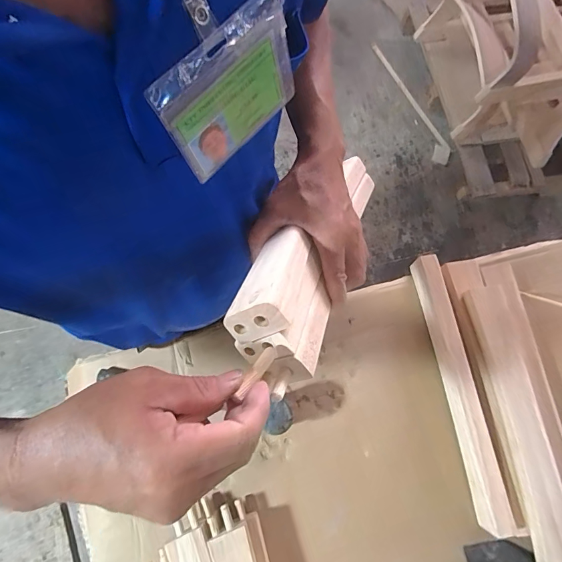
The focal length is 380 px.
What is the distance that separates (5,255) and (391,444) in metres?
0.533

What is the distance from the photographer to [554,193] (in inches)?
61.70

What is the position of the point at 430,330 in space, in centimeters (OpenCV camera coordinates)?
(22.8, 7.5, 59.4)

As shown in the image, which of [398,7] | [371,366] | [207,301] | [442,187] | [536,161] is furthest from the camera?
[398,7]

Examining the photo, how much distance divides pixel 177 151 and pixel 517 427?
1.790 ft

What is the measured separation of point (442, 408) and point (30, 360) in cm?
146.9

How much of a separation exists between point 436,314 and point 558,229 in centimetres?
135.4

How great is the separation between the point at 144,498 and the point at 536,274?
25.74 inches

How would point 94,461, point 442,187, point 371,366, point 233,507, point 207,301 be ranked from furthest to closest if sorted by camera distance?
1. point 442,187
2. point 371,366
3. point 233,507
4. point 207,301
5. point 94,461

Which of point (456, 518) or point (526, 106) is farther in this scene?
point (526, 106)

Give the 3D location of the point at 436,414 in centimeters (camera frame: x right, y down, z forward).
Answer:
(22.6, 19.3, 56.8)

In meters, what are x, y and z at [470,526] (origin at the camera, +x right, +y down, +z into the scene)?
(0.252, 0.327, 0.531)

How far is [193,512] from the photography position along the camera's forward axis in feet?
1.663

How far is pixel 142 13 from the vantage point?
17.2cm

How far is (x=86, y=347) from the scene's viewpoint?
1356mm

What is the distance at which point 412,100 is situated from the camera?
5.510 feet

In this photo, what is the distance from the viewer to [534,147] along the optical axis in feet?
4.079

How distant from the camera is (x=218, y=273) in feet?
1.294

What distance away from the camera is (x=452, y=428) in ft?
1.848

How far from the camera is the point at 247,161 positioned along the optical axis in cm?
30.4

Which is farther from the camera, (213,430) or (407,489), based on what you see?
(407,489)

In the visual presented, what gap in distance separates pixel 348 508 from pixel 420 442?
0.453 feet

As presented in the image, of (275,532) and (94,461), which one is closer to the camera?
(94,461)
